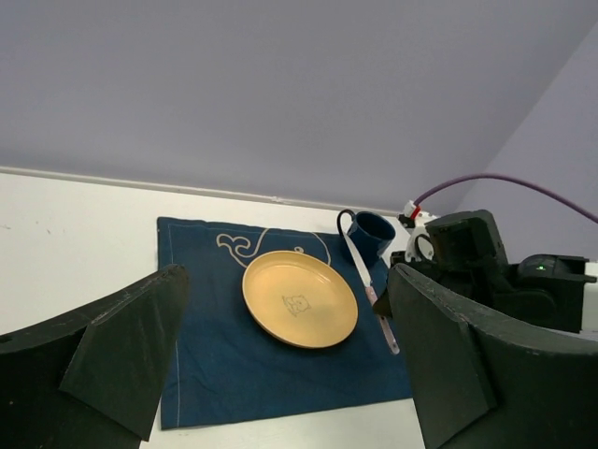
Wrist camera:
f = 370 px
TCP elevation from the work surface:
14 inches
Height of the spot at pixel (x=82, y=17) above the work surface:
10 inches
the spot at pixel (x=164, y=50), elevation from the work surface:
10 inches
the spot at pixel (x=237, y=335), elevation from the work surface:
0 inches
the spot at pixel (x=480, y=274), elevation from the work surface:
10 inches
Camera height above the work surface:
18 inches
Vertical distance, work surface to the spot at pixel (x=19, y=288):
0 inches
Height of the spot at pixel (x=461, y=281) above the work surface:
9 inches
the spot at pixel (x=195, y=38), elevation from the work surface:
11 inches
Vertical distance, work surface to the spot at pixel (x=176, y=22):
12 inches
